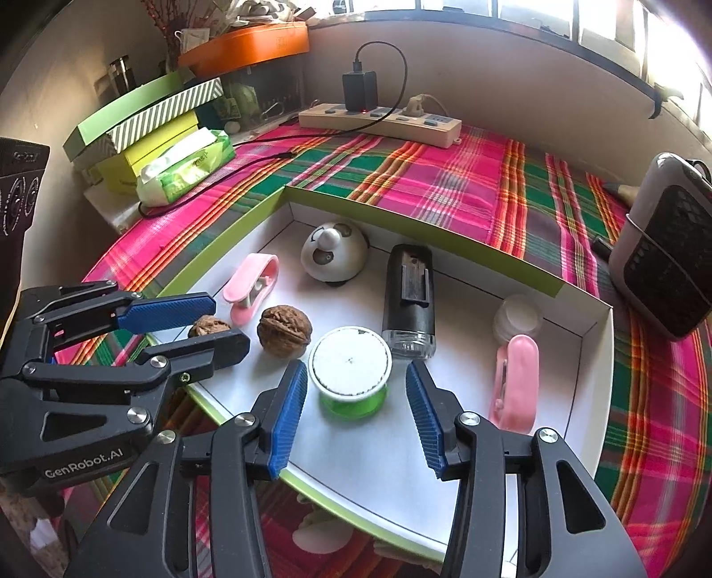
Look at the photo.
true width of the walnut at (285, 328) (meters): 0.029
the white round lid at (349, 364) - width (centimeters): 3.3
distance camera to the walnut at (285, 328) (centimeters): 13.1
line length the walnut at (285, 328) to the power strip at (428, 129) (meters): 0.313
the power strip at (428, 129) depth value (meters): 0.295
